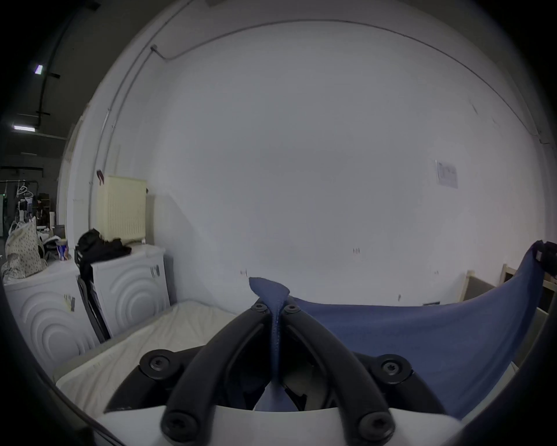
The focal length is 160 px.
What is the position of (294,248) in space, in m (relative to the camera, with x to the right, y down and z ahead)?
(0.086, 0.135, 0.911)

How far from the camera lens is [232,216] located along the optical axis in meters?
0.986

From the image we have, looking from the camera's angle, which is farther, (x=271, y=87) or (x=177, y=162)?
(x=177, y=162)

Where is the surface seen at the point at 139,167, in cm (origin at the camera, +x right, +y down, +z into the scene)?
(-139.4, -56.2, 120.4)

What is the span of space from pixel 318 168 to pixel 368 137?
36.8 cm

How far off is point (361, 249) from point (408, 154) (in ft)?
2.140

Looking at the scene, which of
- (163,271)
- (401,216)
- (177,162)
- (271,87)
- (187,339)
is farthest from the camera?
(177,162)

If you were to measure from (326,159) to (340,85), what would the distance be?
0.571 m

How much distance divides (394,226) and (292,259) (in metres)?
0.618

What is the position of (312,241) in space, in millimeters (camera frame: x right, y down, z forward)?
(184, 96, 888)

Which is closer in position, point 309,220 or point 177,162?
point 309,220

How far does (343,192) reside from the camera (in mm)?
842

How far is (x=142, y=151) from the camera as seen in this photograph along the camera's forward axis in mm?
1194

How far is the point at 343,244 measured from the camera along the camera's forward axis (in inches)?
33.53

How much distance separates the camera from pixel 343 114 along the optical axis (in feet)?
2.652

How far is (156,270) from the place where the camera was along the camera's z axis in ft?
2.988

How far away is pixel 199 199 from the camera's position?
1038 mm

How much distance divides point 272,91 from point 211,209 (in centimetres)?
90.8

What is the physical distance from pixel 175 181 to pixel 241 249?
0.754 meters

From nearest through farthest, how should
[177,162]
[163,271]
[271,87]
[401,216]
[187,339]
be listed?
[187,339], [401,216], [271,87], [163,271], [177,162]

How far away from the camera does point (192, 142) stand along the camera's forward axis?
1.038 meters

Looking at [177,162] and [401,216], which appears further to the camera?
[177,162]

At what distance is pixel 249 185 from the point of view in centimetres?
95.3
